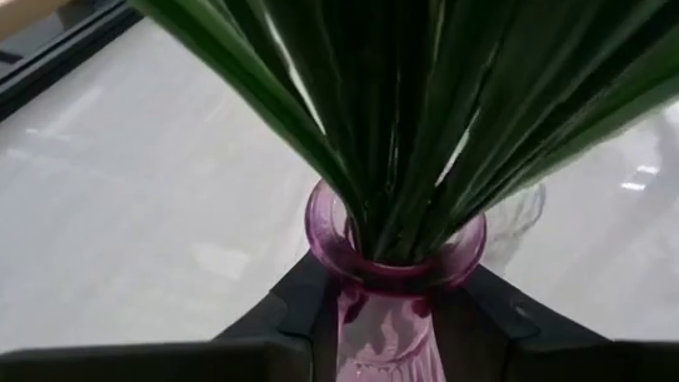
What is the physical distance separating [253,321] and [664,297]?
0.259 meters

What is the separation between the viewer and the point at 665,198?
26.8 cm

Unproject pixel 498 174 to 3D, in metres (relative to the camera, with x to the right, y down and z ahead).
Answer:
(0.026, -0.003, 0.065)

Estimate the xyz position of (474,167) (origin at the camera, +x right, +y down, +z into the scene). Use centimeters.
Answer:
(2.1, -0.4, 6.3)

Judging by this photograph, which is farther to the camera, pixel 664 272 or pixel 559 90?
pixel 664 272

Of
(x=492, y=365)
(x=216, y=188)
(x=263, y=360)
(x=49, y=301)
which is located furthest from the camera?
(x=216, y=188)

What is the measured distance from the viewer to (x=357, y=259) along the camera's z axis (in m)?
0.080

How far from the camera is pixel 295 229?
9.68 inches

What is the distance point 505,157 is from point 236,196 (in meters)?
0.218

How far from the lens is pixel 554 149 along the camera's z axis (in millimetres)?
59

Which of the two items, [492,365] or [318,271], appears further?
[318,271]

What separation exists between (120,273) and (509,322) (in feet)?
0.717

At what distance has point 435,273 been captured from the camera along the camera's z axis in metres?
0.078

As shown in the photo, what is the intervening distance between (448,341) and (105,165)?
0.261 meters

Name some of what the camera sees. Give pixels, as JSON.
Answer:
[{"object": "pink vase", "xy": [384, 327]}]

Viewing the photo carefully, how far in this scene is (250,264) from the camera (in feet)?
0.755

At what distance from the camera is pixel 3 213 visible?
243 mm

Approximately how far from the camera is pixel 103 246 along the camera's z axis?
9.16 inches
